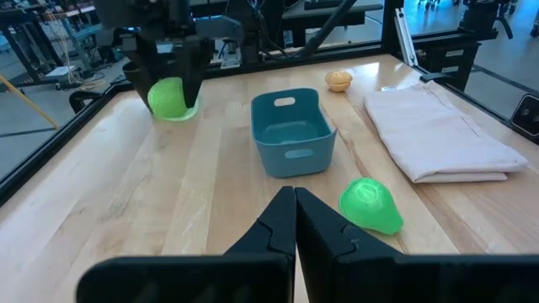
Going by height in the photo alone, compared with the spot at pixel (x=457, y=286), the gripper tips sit higher.
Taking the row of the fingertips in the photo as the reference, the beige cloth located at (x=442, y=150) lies above it.
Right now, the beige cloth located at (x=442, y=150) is 31 cm from the gripper tips.
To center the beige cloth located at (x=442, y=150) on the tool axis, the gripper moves 20 cm right and 6 cm down.
